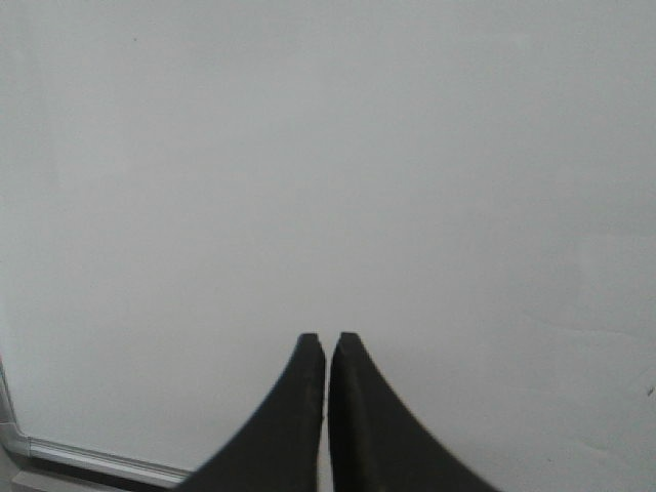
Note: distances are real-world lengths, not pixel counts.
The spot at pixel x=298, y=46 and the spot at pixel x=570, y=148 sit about 0.14 m from each other.
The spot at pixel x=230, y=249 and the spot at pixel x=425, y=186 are 0.12 m apart.
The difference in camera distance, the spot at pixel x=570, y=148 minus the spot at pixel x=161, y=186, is -0.07 m.
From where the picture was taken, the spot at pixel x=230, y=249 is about 0.30 m away.
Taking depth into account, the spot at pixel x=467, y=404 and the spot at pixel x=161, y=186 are 0.22 m apart.
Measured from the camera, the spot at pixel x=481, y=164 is 0.25 m away.
